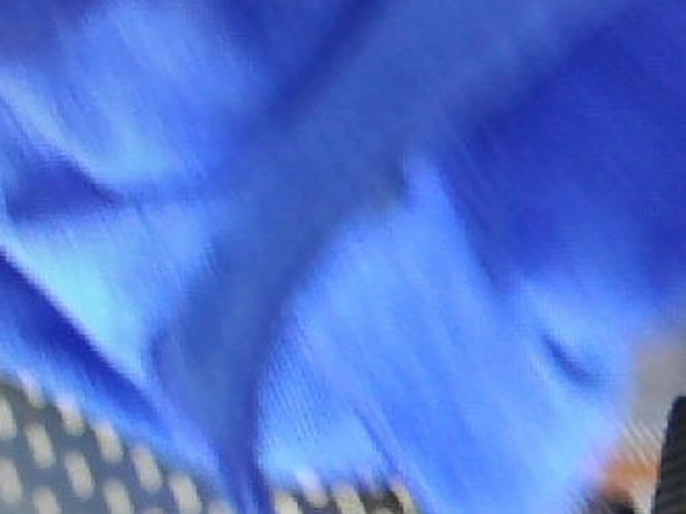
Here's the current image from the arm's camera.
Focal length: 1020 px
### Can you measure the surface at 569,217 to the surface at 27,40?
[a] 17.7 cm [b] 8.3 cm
b

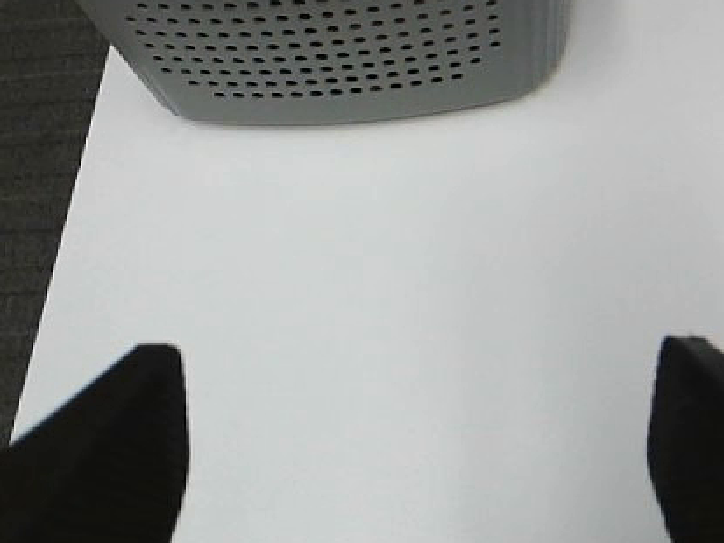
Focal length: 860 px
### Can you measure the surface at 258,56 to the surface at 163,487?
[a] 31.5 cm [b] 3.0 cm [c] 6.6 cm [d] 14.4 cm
a

